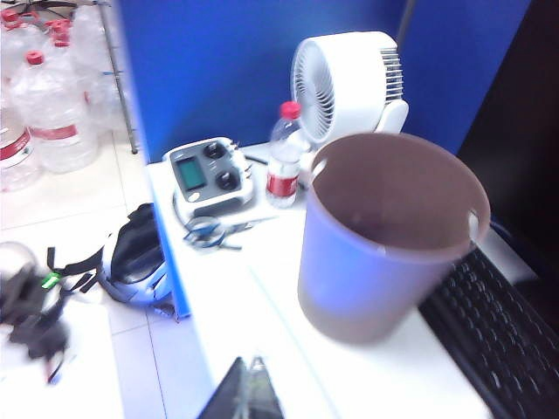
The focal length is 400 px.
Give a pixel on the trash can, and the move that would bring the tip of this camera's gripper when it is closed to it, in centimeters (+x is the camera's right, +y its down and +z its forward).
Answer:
(383, 230), offset (16.3, -0.2, 52.0)

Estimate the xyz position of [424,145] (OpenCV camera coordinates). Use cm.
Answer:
(17.9, -8.0, 50.7)

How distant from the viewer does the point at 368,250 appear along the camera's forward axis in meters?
0.387

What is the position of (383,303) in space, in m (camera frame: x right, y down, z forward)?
(0.115, 0.111, 0.466)

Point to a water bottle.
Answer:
(285, 158)

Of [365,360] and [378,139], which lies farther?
[365,360]

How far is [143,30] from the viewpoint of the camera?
2.237 feet

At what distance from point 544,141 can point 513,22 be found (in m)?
0.263

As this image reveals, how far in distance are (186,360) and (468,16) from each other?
1296mm

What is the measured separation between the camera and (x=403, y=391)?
54.9 centimetres

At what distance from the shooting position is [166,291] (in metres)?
1.353

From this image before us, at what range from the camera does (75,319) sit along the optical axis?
25.12 inches

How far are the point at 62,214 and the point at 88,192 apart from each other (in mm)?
161

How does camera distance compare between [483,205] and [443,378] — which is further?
[443,378]

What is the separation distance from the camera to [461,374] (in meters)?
0.570

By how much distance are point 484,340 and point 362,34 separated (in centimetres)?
56.1

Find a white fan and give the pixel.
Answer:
(350, 83)

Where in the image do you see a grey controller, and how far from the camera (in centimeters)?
[210,175], 81.0 centimeters

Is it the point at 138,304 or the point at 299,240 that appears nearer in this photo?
the point at 299,240

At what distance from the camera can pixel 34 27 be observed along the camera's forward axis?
187.4 centimetres

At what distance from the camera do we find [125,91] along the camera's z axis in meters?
1.996
